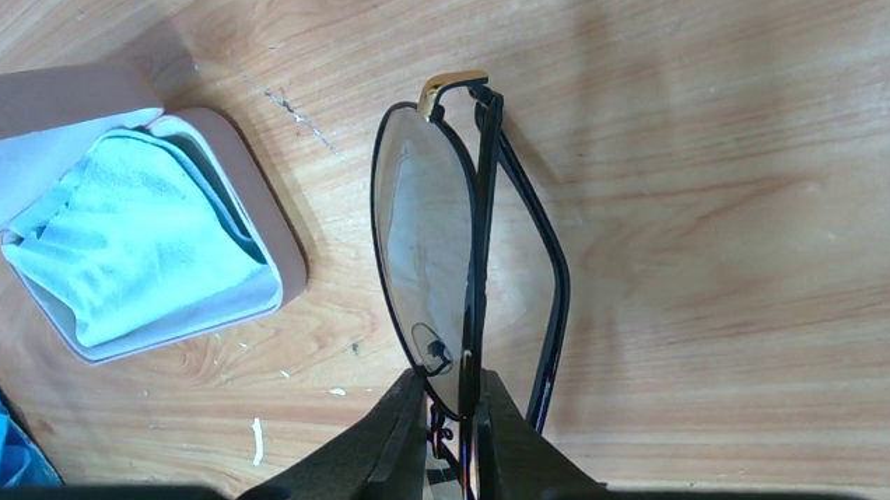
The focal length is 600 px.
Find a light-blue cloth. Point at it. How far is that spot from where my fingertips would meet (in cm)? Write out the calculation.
Where the fingertips would meet: at (451, 385), depth ~ 14.9 cm
Light-blue cloth: at (133, 247), depth ~ 23.5 cm
Forward = object depth - fingertip depth = 23.5 - 14.9 = 8.6 cm
Right of the fingertips ~ -12.9 cm
Down from the fingertips ~ -4.3 cm
Distance = sqrt(forward**2 + right**2 + down**2) = sqrt(8.6**2 + (-12.9)**2 + (-4.3)**2) = 16.1 cm
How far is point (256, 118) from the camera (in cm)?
18.3
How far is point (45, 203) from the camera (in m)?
0.21
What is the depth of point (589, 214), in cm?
15.0
